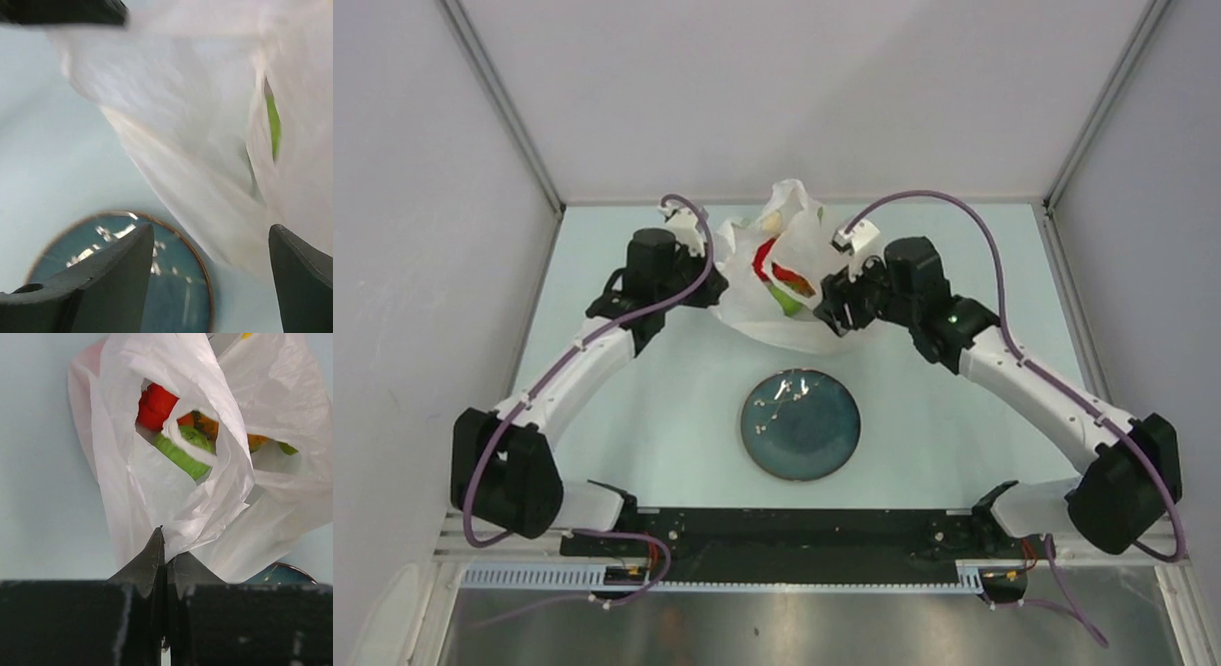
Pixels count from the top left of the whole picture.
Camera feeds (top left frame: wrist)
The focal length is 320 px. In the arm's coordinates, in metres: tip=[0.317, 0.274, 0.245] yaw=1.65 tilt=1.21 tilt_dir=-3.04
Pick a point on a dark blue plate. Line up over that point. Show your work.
Dark blue plate: pixel (172, 300)
Where the gripper would land: (223, 266)
Gap right in the picture ≈ -0.056 m
Gap up in the picture ≈ -0.038 m
Picture right, in the arm's axes = (cos(yaw), sin(yaw)) = (cos(1.65), sin(1.65)) = (-0.079, 0.997)
Picture up, in the arm's axes = (-sin(yaw), cos(yaw)) = (-0.997, -0.079)
Move = gap right * picture right + gap up * picture up = -0.056 * (-0.079, 0.997) + (-0.038) * (-0.997, -0.079) = (0.042, -0.053) m
Goal = tip + move = (0.317, 0.274) + (0.042, -0.053) = (0.359, 0.221) m
Length of the move = sqrt(0.042^2 + (-0.053)^2) = 0.068 m
Lined up to begin with (within 0.02 m)? 0.068 >= 0.02, so no
